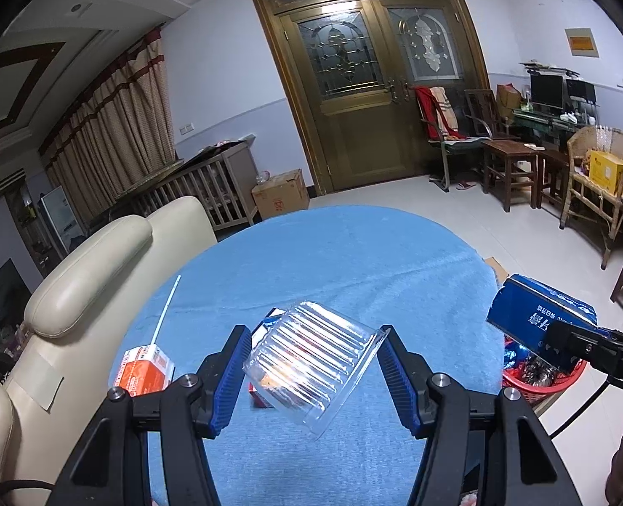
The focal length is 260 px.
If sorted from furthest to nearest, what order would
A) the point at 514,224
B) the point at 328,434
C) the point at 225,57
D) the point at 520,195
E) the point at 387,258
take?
1. the point at 225,57
2. the point at 520,195
3. the point at 514,224
4. the point at 387,258
5. the point at 328,434

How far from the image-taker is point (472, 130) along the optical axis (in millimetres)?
2079

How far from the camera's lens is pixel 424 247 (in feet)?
1.702

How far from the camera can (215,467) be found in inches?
9.32

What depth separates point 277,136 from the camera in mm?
2483

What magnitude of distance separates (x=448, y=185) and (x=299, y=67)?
6.035 ft

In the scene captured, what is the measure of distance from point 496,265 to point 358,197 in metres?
1.990

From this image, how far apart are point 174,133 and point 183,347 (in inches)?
113.17

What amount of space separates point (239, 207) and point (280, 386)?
2.312 metres

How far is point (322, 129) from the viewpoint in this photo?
246.2 centimetres

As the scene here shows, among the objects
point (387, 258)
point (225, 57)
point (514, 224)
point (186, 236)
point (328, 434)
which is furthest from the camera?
point (225, 57)

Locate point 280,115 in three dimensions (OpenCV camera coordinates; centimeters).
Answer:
(-30.9, -140.3, 236.5)

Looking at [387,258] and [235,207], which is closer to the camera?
[387,258]

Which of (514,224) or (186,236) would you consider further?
(514,224)

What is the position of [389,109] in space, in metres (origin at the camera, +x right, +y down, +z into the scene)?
(0.797, -1.475, 2.277)

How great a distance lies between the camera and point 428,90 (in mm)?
1990

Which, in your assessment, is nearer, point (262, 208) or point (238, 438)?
point (238, 438)

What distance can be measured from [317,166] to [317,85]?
880 millimetres

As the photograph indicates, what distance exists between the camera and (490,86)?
1866mm

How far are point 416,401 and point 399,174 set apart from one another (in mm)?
2897

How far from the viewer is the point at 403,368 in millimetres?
81

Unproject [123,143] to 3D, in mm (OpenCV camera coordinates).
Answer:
(-2359, -1413, 2395)

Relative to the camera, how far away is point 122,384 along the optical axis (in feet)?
0.984
